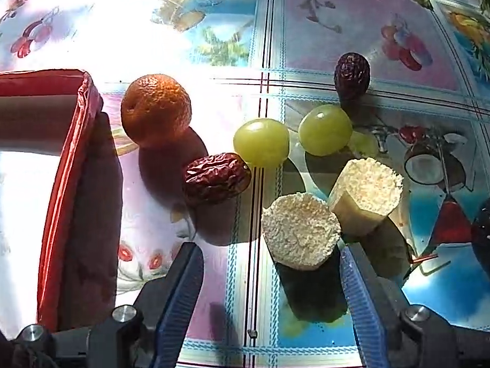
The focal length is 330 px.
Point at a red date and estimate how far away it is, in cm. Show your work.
Position in the image: (218, 177)
Endpoints: (182, 188), (249, 168)
Apparent span = sqrt((249 - 182)^2 + (188 - 168)^2) = 70 px
Real span: about 3.0 cm
Distance = focal length * real span / apparent span = 330 * 3.0 / 70 = 14.1 cm
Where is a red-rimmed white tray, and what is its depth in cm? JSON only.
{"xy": [4, 132], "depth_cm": 15.5}
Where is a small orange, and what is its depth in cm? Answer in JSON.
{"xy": [156, 105], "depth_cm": 14.0}
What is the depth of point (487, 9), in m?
0.27
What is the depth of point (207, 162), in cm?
14.1
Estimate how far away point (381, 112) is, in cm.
18.5
